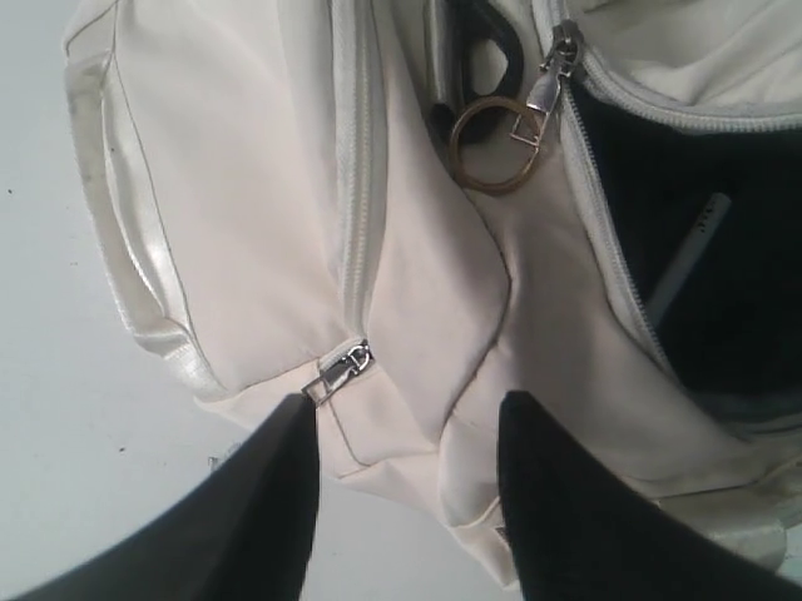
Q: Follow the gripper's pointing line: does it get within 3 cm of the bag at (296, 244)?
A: nope
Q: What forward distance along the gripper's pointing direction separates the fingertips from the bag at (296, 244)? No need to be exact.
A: The axial distance from the jaws to the bag at (296, 244) is 6 in.
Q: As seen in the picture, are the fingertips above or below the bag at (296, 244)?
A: The fingertips appear below the bag at (296, 244) in the picture.
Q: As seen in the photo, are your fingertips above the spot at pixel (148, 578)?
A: Yep.
